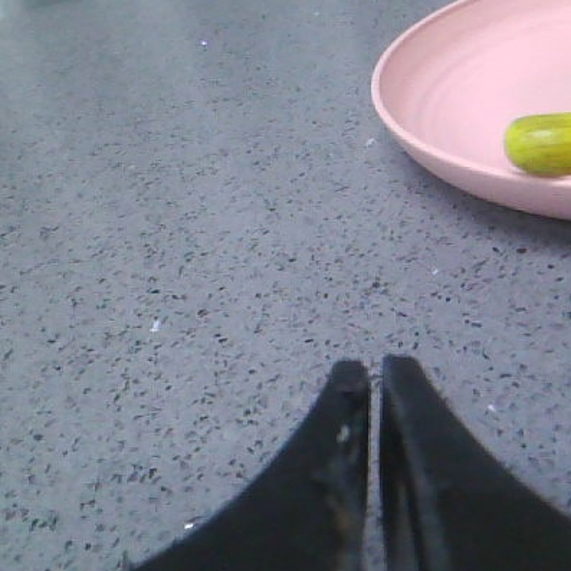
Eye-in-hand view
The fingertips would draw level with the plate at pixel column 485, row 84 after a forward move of 0.218 m.
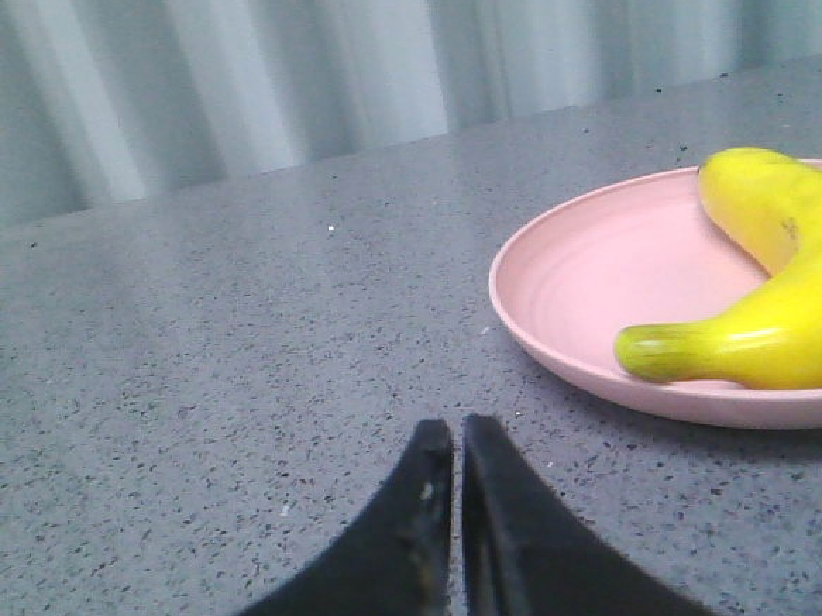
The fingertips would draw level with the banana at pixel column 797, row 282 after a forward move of 0.103 m.
